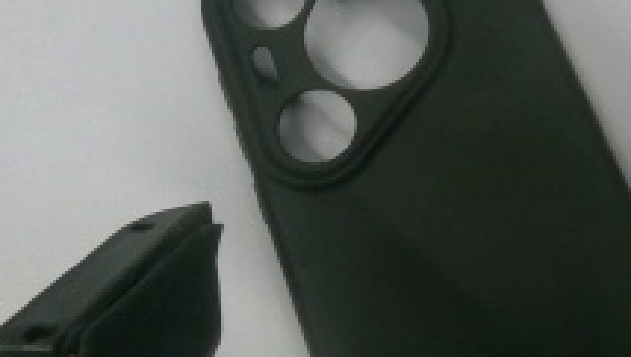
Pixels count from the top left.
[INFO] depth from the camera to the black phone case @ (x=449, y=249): 13.2 cm
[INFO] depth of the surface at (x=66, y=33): 17.7 cm
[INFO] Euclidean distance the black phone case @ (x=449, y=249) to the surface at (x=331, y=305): 2.7 cm
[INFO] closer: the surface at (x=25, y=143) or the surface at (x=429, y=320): the surface at (x=429, y=320)
